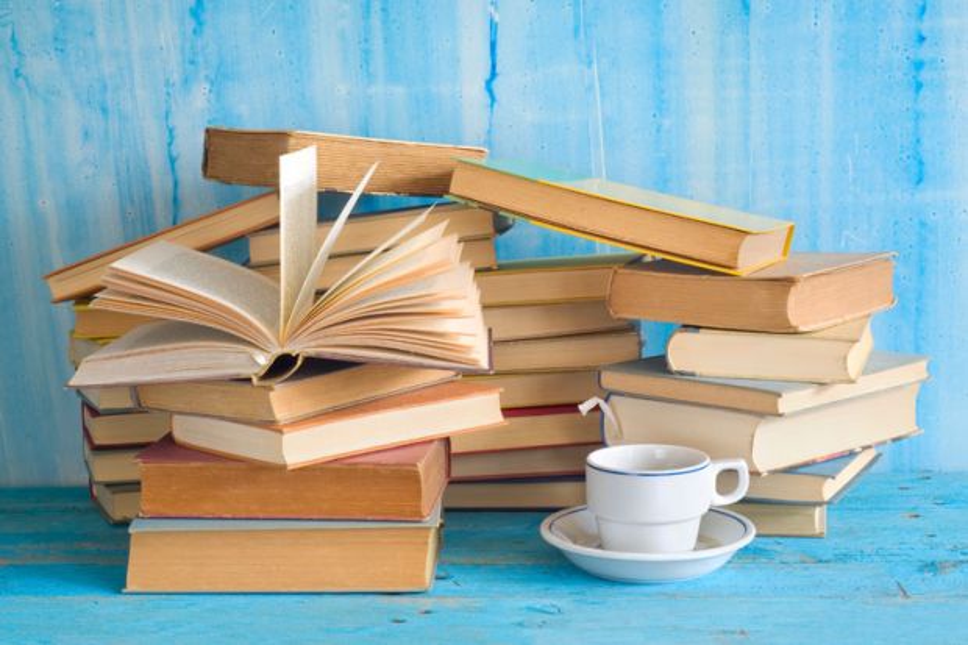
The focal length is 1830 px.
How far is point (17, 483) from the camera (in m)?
1.51
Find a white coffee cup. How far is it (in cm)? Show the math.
Position in the image: (656, 495)
Edges: (589, 503), (748, 483)
Apparent size = sqrt((748 - 589)**2 + (503 - 483)**2) = 160 px
True size ~ 10.1 cm
Depth = focal length * true size / apparent size = 1830 * 10.1 / 160 = 115.5 cm
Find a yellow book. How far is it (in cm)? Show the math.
Position in the image: (626, 216)
Edges: (451, 178), (789, 250)
Apparent size = sqrt((789 - 451)**2 + (250 - 178)**2) = 346 px
True size ~ 23.2 cm
Depth = focal length * true size / apparent size = 1830 * 23.2 / 346 = 122.7 cm
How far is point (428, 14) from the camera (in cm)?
142.8
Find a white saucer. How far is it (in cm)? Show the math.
Position in the image: (647, 564)
Edges: (545, 541), (745, 545)
Apparent size = sqrt((745 - 545)**2 + (545 - 541)**2) = 200 px
True size ~ 12.8 cm
Depth = focal length * true size / apparent size = 1830 * 12.8 / 200 = 117.1 cm
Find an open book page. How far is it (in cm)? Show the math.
Position in the image: (170, 356)
Edges: (78, 367), (269, 353)
Apparent size = sqrt((269 - 78)**2 + (367 - 353)**2) = 192 px
True size ~ 12.0 cm
Depth = focal length * true size / apparent size = 1830 * 12.0 / 192 = 114.4 cm
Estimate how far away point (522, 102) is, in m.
1.43
